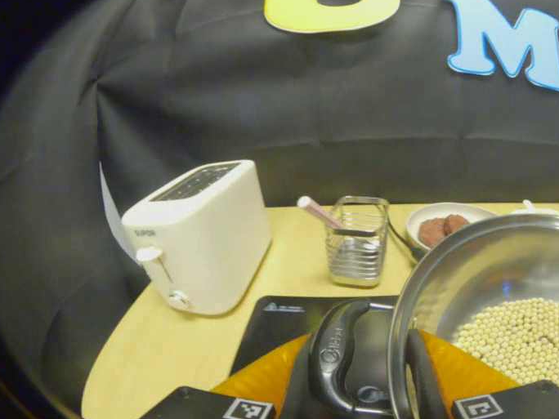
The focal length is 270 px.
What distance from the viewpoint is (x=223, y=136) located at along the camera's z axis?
585mm

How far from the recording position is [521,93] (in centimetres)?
34.6

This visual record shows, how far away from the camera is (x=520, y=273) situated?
0.153m

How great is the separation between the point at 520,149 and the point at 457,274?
0.526 metres

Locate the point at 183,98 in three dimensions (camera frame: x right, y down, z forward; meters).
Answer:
(-0.254, -0.298, 0.559)

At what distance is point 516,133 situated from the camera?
0.389m

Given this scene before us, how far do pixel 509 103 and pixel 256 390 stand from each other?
2.252 feet

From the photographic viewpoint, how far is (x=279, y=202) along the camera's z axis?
638mm

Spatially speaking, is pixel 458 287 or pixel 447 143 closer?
pixel 458 287

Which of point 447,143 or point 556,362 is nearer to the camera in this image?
point 556,362

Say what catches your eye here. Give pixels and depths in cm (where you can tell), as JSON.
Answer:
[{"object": "pot", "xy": [547, 307], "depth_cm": 12.6}, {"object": "wire basket", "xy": [356, 242]}, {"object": "black induction cooktop", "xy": [282, 319], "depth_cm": 29.3}, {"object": "white toaster", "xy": [200, 234], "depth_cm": 29.2}, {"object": "wooden bench", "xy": [163, 349], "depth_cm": 28.8}]

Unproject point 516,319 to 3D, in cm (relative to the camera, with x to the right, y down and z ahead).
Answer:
(19.3, 10.9, 13.3)

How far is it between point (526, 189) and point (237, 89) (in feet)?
2.481

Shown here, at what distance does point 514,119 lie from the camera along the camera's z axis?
14.92 inches

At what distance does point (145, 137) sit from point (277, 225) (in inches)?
18.00

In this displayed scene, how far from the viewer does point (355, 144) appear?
0.524 meters

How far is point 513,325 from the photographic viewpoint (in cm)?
13.1

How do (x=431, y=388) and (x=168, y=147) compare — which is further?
(x=168, y=147)
